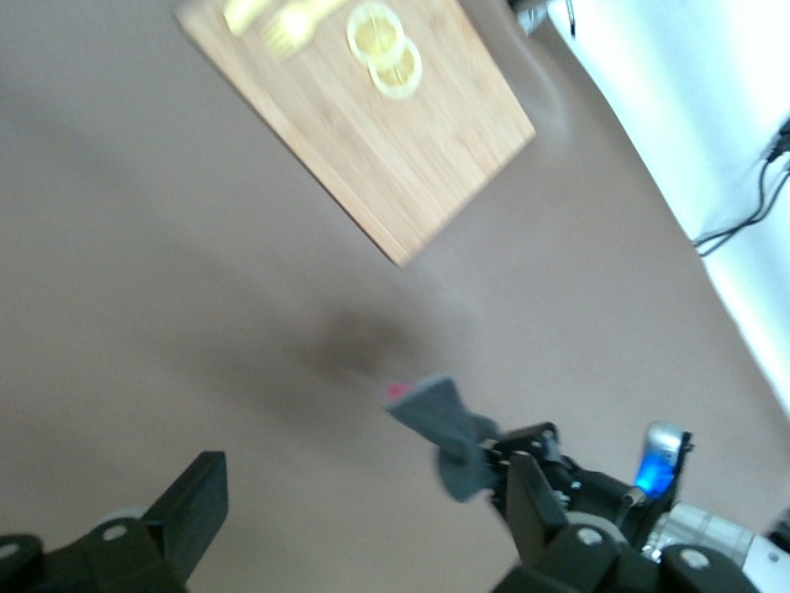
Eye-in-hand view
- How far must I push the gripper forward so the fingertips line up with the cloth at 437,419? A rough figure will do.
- Still 9 inches.
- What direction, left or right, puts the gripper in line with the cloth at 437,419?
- Right, as far as I can tell.
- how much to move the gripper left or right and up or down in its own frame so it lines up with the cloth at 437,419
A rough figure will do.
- Go 2 inches right and 2 inches down.
